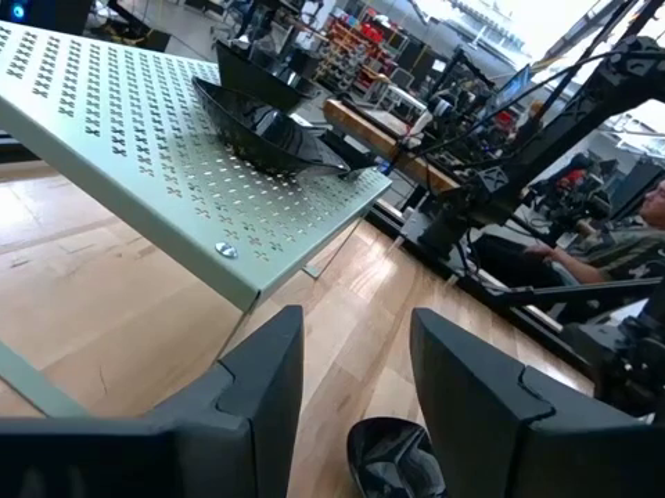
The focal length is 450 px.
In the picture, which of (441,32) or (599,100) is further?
(441,32)

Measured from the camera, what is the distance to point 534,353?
30.39 inches

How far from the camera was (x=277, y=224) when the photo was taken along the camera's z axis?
0.766 ft

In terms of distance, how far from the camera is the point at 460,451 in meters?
0.08

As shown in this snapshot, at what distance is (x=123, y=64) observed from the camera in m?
0.32

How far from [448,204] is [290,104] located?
0.45m

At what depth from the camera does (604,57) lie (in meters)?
0.58

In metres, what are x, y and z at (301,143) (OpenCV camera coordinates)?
(-0.023, -0.076, 0.325)

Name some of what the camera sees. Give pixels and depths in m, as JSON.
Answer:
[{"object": "stand", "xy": [155, 151], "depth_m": 0.229}]

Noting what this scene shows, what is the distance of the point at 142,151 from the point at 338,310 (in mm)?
319

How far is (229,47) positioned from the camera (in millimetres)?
376

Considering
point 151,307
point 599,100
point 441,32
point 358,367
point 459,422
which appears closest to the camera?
point 459,422

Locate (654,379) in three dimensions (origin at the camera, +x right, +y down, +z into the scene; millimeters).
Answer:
(332, 135, 462)

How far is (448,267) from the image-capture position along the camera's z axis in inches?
33.22

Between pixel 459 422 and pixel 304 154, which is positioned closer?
pixel 459 422

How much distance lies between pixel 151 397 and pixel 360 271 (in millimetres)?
379

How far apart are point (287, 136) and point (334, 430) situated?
8.93 inches

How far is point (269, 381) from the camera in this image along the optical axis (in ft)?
0.22
